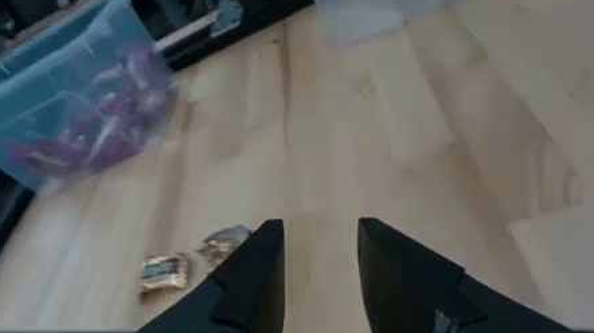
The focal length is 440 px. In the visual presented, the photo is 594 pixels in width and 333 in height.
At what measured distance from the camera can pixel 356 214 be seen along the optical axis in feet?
0.99

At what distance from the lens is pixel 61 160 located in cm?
52.8

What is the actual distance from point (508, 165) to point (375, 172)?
0.09m

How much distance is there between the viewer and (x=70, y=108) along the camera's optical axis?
1.552ft

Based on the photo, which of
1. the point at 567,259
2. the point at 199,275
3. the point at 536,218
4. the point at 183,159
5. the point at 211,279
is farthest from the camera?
the point at 183,159

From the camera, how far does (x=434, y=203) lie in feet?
0.92

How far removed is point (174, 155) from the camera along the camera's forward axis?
481 millimetres

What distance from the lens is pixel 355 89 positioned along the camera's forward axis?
0.41 meters

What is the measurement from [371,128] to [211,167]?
163mm

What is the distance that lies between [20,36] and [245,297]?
310.5 cm

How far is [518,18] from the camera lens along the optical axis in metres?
0.37

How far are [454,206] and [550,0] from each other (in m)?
0.22

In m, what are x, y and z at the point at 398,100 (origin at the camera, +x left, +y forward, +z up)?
(-0.084, 0.368, 0.056)

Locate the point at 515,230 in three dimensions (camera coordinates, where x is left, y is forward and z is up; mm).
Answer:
(-119, 243, -35)

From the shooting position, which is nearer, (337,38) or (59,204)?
(337,38)

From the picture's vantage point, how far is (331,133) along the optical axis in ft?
1.24

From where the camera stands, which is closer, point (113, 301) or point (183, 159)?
point (113, 301)

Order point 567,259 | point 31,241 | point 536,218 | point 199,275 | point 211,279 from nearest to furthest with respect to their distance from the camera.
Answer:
point 211,279 < point 567,259 < point 536,218 < point 199,275 < point 31,241

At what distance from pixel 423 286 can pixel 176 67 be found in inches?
25.10

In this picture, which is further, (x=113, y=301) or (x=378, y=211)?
(x=113, y=301)

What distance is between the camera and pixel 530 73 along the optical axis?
321 millimetres

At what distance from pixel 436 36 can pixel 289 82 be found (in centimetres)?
15.5

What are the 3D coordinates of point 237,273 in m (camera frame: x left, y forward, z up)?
(0.010, 0.075, -0.018)
